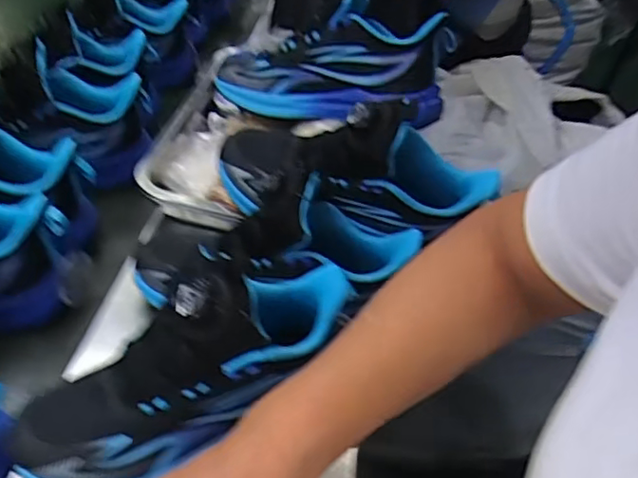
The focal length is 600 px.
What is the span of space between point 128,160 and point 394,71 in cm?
30.0

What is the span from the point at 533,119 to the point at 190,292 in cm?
89.3

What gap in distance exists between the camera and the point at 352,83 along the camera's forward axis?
0.605 metres

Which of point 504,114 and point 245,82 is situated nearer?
point 245,82

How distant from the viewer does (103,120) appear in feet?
2.072

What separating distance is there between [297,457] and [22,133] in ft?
1.623

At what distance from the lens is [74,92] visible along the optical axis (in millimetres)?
641

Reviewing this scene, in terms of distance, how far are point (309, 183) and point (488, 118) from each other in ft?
2.317

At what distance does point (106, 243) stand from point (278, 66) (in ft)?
0.849

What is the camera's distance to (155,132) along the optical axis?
70.3 cm

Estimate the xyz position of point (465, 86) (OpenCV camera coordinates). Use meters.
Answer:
(0.269, -0.280, 1.108)

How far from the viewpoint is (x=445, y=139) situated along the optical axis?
0.977 metres

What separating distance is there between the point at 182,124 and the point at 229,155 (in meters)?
0.221

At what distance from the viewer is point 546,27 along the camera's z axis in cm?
202.1

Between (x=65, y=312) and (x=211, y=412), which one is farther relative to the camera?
(x=65, y=312)

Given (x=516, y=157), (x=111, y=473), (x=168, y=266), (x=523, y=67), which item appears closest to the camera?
(x=111, y=473)

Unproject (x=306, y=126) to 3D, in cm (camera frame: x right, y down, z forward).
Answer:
(-1.4, -12.0, 63.7)

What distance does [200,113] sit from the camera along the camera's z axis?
0.753m

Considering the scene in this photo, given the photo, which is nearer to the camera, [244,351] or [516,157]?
[244,351]

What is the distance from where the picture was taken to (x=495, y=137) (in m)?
1.017

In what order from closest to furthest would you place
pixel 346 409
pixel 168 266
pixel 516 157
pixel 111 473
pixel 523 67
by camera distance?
pixel 346 409 → pixel 111 473 → pixel 168 266 → pixel 516 157 → pixel 523 67

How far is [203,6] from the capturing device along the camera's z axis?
1015 millimetres

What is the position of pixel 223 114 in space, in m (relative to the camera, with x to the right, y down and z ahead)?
(-0.122, -0.159, 0.760)
